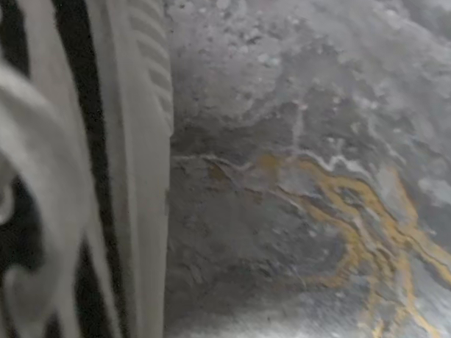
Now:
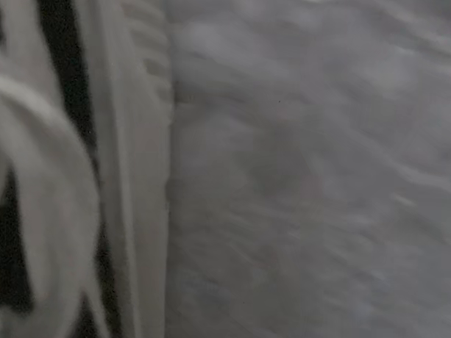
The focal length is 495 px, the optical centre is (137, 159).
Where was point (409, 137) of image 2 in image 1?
out of view
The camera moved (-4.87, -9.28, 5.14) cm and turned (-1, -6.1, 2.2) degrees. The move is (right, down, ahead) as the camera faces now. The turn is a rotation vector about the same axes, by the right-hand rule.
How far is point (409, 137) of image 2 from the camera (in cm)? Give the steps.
Same point in image 1: out of view, so can't triangulate
Depth ≈ 9.8 cm
